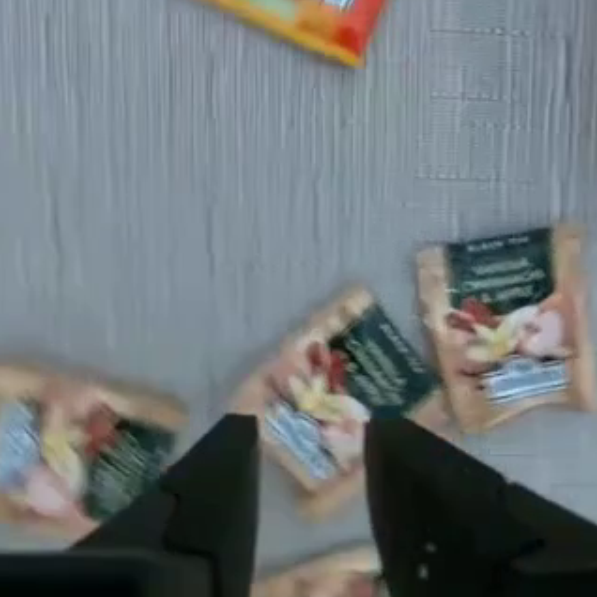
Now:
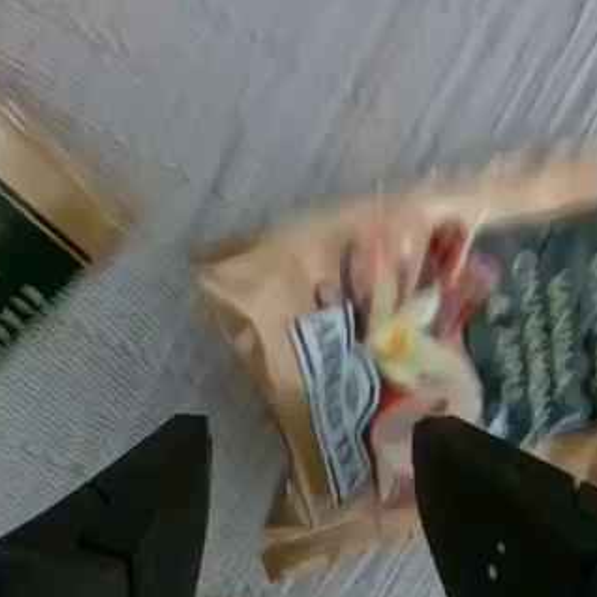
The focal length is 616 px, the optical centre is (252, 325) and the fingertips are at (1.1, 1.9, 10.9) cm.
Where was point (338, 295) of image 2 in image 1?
[276, 398]
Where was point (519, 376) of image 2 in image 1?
[378, 393]
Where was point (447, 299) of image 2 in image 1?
[329, 375]
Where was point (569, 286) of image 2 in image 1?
[379, 346]
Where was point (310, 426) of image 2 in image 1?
[292, 456]
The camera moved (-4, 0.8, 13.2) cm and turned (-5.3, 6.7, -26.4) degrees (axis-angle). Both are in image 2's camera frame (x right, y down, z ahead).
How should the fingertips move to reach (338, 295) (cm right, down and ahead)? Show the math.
In image 1: (276, 398)
Lens distortion: small
Without the rotation = (276, 398) rotated by (5.3, -6.7, 26.4) degrees = (184, 330)
Parallax in x = 184 - 338 = -154 px
Pixels from centre = 184 - 252 = -68 px
Depth = (focal length * move right - pixels from centre * move ahead) / parallax = (616 * (-4) - (-68) * 13.2) / (-154) = (-2464 - (-897.6)) / (-154) = -1566.4 / (-154) = 10.2 cm
Right of the camera = (x - centre x) * depth / focal length = (338 - 252) * 10.2 / 616 = 1.4 cm
Down from the camera = (y - centre y) * depth / focal length = (295 - 325) * 10.2 / 616 = -0.5 cm
Offset = (right, down, depth) - fingertips = (1.4, -0.5, 10.2) - (1.1, 1.9, 10.9) = (0.3, -2.4, -0.7) cm
Would the fingertips close on that exact spot? no
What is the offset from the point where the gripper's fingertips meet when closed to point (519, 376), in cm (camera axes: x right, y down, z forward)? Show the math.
In image 1: (378, 393)
Lens distortion: small
Without the rotation = (378, 393) rotated by (5.3, -6.7, 26.4) degrees = (277, 369)
Parallax in x = 277 - 519 = -242 px
Pixels from centre = 277 - 252 = 25 px
Depth = (focal length * move right - pixels from centre * move ahead) / parallax = (616 * (-4) - 25 * 13.2) / (-242) = (-2464 - 330) / (-242) = -2794 / (-242) = 11.5 cm
Right of the camera = (x - centre x) * depth / focal length = (519 - 252) * 11.5 / 616 = 5.0 cm
Down from the camera = (y - centre y) * depth / focal length = (376 - 325) * 11.5 / 616 = 1.0 cm
Offset = (right, down, depth) - fingertips = (5.0, 1.0, 11.5) - (1.1, 1.9, 10.9) = (3.9, -0.9, 0.6) cm
Would the fingertips close on that exact spot? maybe
